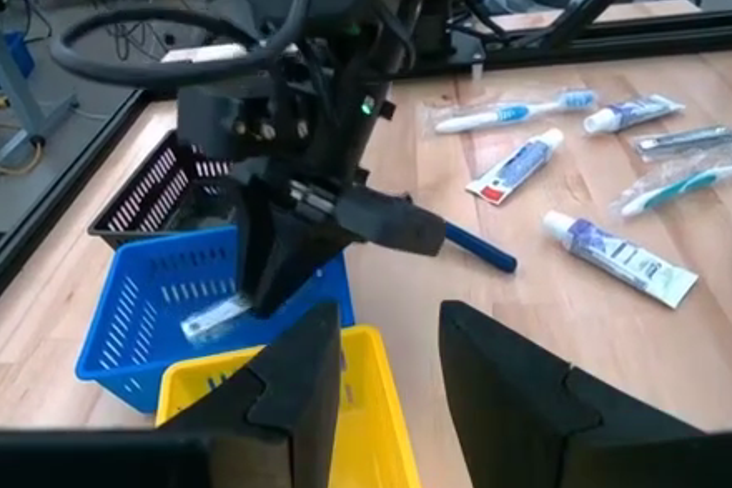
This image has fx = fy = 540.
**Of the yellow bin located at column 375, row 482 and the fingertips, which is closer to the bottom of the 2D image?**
the yellow bin located at column 375, row 482

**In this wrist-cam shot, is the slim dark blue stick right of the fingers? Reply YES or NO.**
YES

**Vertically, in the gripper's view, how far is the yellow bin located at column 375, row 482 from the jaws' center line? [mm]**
down 157

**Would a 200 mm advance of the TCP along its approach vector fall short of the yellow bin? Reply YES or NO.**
NO

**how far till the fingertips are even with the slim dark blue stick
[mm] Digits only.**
252

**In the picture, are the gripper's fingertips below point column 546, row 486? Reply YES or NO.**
NO

